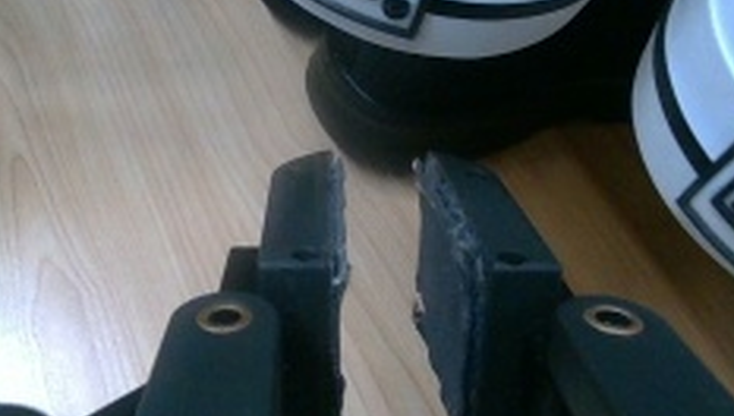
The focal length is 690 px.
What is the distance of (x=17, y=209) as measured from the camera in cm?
30.5

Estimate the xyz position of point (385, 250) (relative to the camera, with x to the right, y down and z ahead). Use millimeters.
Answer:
(8, 19, 313)

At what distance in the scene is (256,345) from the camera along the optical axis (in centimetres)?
6.8

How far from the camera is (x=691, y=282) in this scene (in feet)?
1.039

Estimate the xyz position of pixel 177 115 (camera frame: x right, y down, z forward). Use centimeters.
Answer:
(-9.6, -4.7, 33.8)

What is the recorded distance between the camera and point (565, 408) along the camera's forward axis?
7.6cm

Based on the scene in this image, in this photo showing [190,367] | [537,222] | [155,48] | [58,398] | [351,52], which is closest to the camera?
[190,367]

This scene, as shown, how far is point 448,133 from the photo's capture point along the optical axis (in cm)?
31.0

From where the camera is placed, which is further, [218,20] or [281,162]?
[218,20]

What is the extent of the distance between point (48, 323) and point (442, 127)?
190 millimetres

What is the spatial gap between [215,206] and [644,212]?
0.660 ft

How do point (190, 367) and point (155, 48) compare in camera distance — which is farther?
point (155, 48)

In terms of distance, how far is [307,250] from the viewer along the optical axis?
8.1 cm

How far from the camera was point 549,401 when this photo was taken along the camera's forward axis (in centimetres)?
7.9

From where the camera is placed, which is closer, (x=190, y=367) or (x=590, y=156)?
(x=190, y=367)

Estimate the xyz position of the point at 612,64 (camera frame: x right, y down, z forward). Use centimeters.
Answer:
(11.4, -6.7, 32.6)

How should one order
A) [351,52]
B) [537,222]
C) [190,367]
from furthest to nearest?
[537,222] → [351,52] → [190,367]

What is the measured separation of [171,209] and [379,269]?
0.100m

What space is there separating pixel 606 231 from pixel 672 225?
0.105ft

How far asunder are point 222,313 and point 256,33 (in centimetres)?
31.6

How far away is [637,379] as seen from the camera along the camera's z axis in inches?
2.57

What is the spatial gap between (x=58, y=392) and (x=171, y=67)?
171mm

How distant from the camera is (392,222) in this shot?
32.0cm
